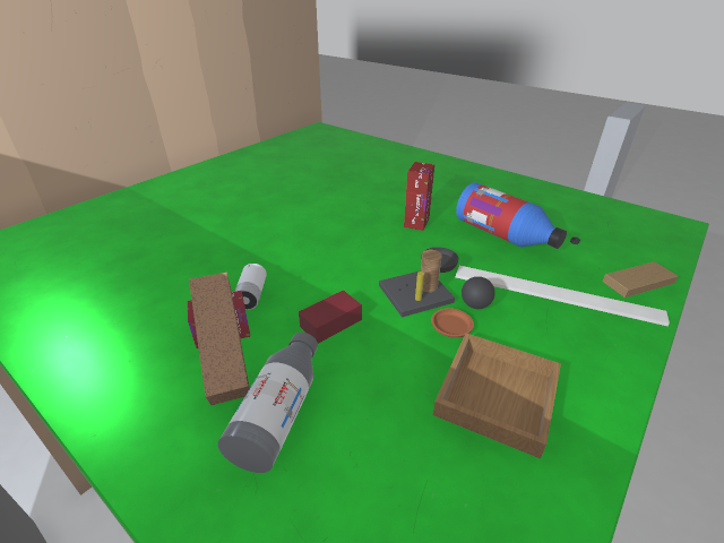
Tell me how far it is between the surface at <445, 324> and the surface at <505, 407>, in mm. Roughly 133 mm
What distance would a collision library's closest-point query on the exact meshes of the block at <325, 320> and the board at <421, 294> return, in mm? Roughly 50 mm
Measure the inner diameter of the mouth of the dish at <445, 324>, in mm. Roughly 47 mm
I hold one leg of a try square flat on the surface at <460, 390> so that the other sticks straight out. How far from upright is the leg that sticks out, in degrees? Roughly 0 deg
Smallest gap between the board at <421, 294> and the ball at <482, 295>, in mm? Roughly 9 mm
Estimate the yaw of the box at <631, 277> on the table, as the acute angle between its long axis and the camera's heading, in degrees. Roughly 69 deg
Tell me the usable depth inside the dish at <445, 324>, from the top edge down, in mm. Roughly 6 mm
